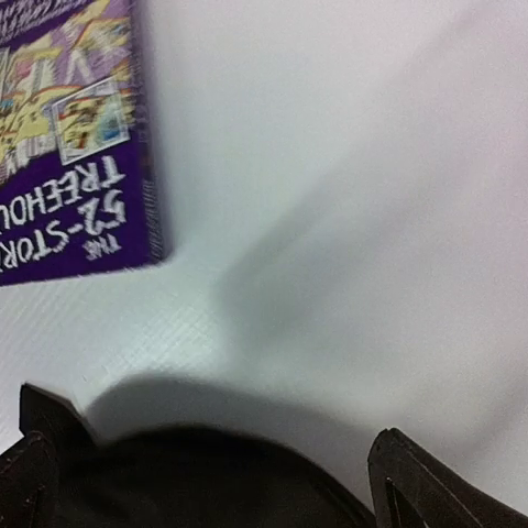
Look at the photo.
The bag at x=202, y=485 doesn't move. Which direction in the frame, up or down, does the purple book at x=48, y=154 have to travel to reach it?

down

For a robot that picked up the bag at x=202, y=485, which way would it carry it to reach the purple book at x=48, y=154, left or right in the frame?

left

